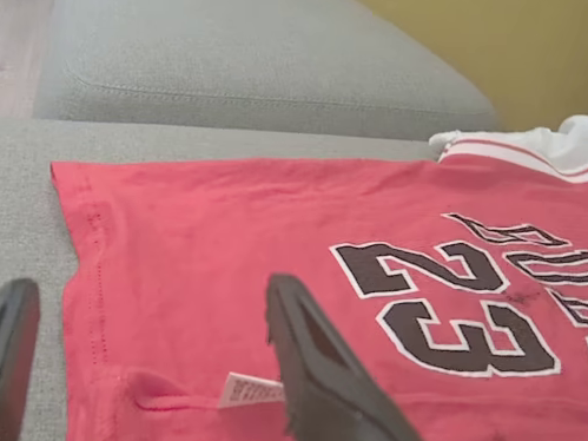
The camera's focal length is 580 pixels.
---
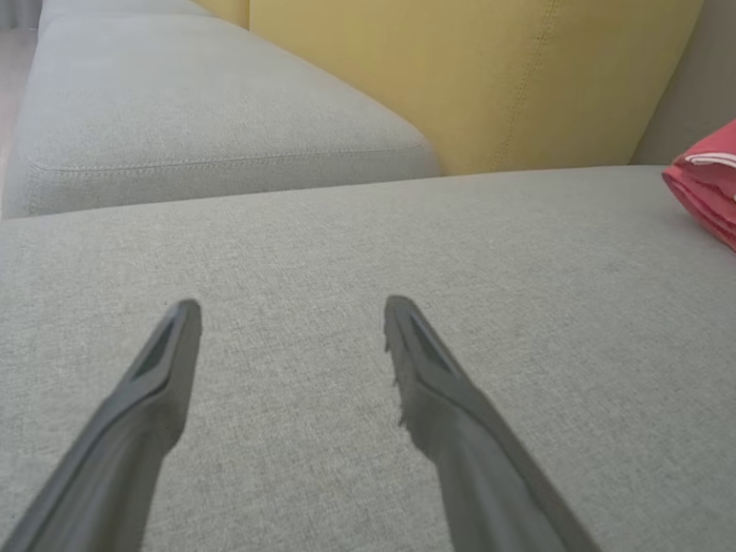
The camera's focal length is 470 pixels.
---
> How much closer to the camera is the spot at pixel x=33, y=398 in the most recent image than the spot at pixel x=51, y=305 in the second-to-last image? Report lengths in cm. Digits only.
7.0
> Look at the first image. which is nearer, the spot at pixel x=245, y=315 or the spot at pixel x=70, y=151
spot at pixel x=245, y=315
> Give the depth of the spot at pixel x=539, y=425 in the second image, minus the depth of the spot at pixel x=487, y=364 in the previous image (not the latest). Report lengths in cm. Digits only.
-6.5
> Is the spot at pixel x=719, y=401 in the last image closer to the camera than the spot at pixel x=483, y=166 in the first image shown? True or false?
True
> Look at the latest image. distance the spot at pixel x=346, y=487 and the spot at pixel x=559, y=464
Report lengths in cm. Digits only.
8.6
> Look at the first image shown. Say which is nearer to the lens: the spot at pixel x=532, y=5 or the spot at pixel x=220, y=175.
spot at pixel x=220, y=175
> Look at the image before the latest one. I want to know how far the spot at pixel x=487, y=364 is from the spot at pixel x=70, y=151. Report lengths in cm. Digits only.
27.5
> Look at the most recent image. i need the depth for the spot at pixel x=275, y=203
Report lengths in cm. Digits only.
36.0
